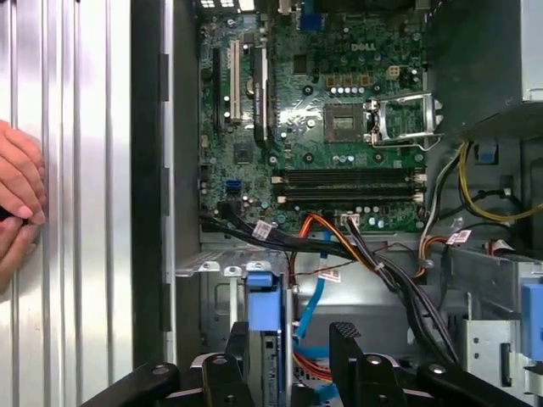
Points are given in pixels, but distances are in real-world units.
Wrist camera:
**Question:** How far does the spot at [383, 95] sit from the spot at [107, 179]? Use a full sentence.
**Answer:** Taking depth into account, the spot at [107, 179] and the spot at [383, 95] are 0.334 m apart.

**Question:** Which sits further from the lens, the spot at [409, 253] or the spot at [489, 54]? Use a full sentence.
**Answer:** From the camera's viewpoint, the farther of the spot at [489, 54] and the spot at [409, 253] is the spot at [409, 253].

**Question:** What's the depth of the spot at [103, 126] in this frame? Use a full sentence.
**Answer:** The spot at [103, 126] lies at roughly 0.405 m from the camera.

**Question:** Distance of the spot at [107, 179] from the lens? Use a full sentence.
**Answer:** The camera sees the spot at [107, 179] at a depth of 0.404 m.

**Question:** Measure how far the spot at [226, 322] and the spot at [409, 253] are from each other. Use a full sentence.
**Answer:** Measured point to point, the spot at [226, 322] and the spot at [409, 253] are 0.220 m apart.

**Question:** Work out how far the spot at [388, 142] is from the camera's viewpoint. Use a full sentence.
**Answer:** The camera is separated from the spot at [388, 142] by 0.365 m.

